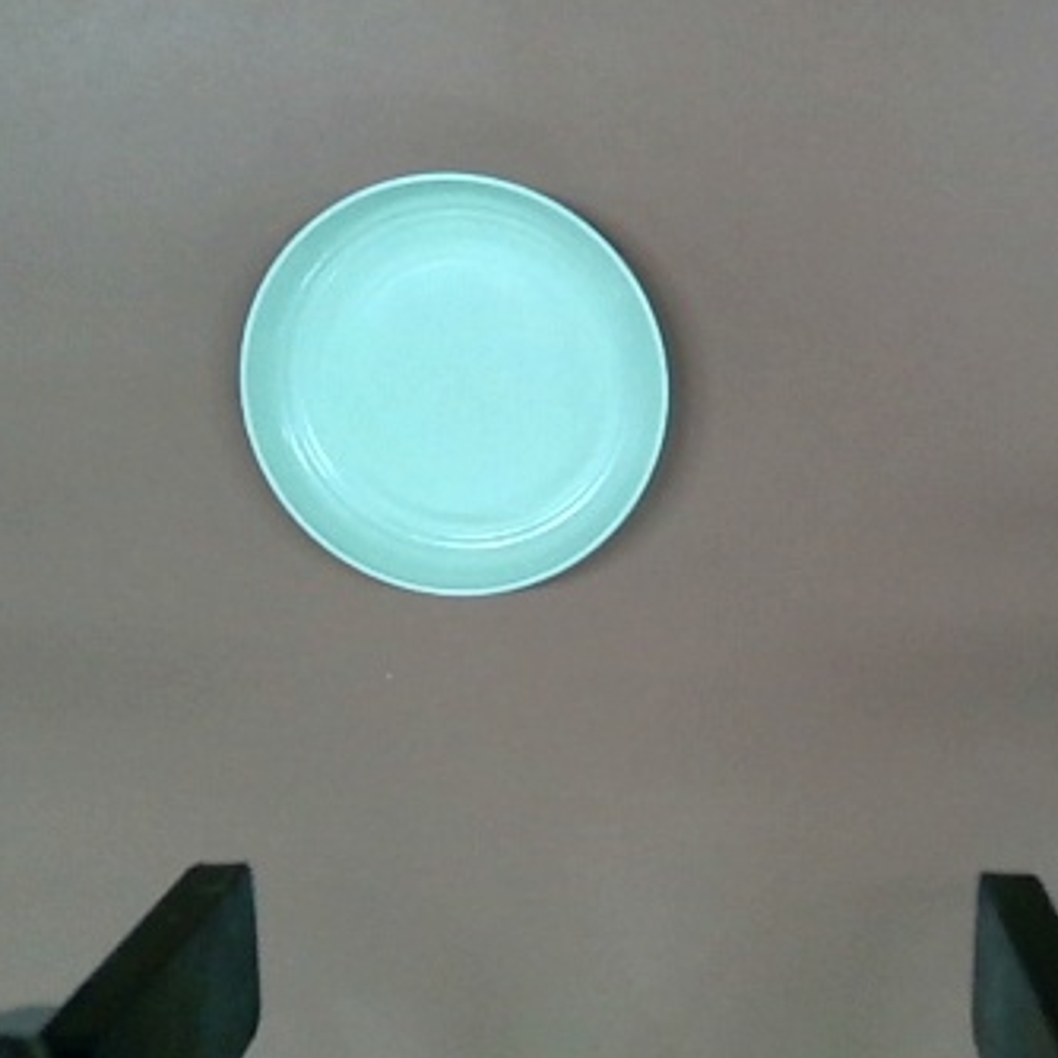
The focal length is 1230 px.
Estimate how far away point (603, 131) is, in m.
0.571
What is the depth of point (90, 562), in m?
0.615
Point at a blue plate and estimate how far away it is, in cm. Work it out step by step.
Location: (457, 388)
Edge pixels: (242, 384), (666, 384)
Size in pixels = 666 - 242 = 424 px
True size ~ 19.9 cm
Depth = focal length * true size / size in pixels = 1230 * 19.9 / 424 = 57.7 cm
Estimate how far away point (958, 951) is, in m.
0.668
